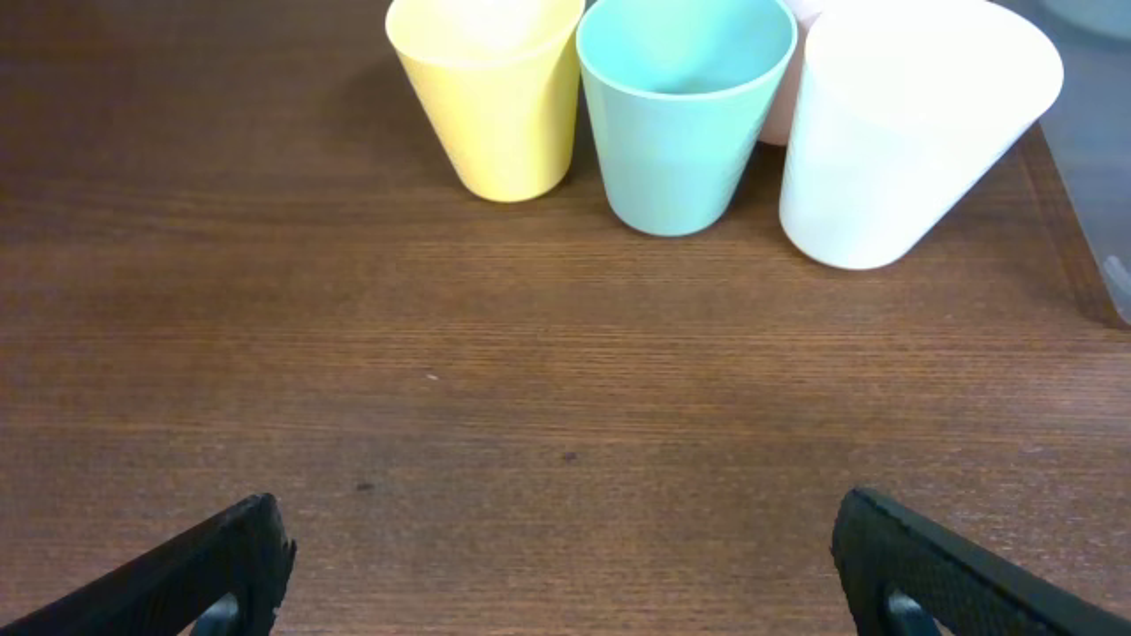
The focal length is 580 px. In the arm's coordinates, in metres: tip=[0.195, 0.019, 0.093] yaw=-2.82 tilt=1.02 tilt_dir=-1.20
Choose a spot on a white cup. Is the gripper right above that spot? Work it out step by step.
White cup: at (932, 76)
Going straight down, the gripper lands at: (589, 601)
Gap right in the image ≈ 0.122 m
Gap up in the image ≈ 0.152 m
Image right, in the arm's axes = (cos(yaw), sin(yaw)) = (cos(-2.82), sin(-2.82)) = (-0.949, -0.316)
Image up, in the arm's axes = (-sin(yaw), cos(yaw)) = (0.316, -0.949)
Move = gap right × image right + gap up × image up = 0.122 × (-0.949, -0.316) + 0.152 × (0.316, -0.949) = (-0.068, -0.183) m
New position = tip + move = (0.195, 0.019) + (-0.068, -0.183) = (0.127, -0.164) m
Distance to move = √((-0.068)² + (-0.183)²) = 0.195 m
Lined up (within 0.02 m)? 0.195 ≥ 0.02, so no
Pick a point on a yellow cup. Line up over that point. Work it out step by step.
Yellow cup: at (516, 151)
Going straight down, the gripper lands at: (589, 601)
Gap right in the image ≈ -0.028 m
Gap up in the image ≈ 0.170 m
Image right, in the arm's axes = (cos(yaw), sin(yaw)) = (cos(-2.82), sin(-2.82)) = (-0.949, -0.316)
Image up, in the arm's axes = (-sin(yaw), cos(yaw)) = (0.316, -0.949)
Move = gap right × image right + gap up × image up = -0.028 × (-0.949, -0.316) + 0.170 × (0.316, -0.949) = (0.080, -0.152) m
New position = tip + move = (0.195, 0.019) + (0.080, -0.152) = (0.275, -0.133) m
Distance to move = √(0.080² + (-0.152)²) = 0.172 m
Lined up already (within 0.02 m)? 0.172 ≥ 0.02, so no
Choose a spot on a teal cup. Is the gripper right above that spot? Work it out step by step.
Teal cup: at (684, 59)
Going straight down, the gripper lands at: (589, 601)
Gap right in the image ≈ 0.046 m
Gap up in the image ≈ 0.204 m
Image right, in the arm's axes = (cos(yaw), sin(yaw)) = (cos(-2.82), sin(-2.82)) = (-0.949, -0.316)
Image up, in the arm's axes = (-sin(yaw), cos(yaw)) = (0.316, -0.949)
Move = gap right × image right + gap up × image up = 0.046 × (-0.949, -0.316) + 0.204 × (0.316, -0.949) = (0.021, -0.208) m
New position = tip + move = (0.195, 0.019) + (0.021, -0.208) = (0.216, -0.189) m
Distance to move = √(0.021² + (-0.208)²) = 0.209 m
Lined up (within 0.02 m)? 0.209 ≥ 0.02, so no
